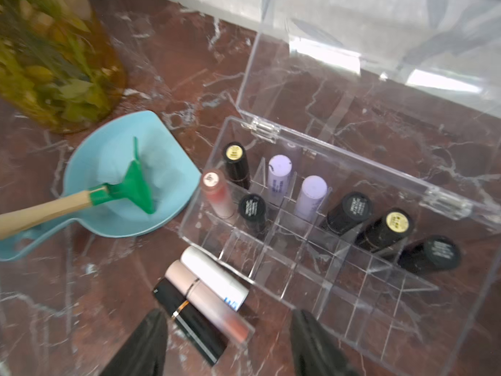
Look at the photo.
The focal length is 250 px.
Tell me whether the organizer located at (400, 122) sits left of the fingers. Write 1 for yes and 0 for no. 0
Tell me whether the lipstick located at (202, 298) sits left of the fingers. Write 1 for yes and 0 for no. 1
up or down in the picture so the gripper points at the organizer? up
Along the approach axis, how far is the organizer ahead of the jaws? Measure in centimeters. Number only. 20.9
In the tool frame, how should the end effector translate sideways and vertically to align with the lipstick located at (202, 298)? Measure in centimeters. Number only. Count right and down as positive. (-2.3, 9.7)
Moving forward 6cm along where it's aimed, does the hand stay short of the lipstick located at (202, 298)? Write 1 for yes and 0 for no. 1
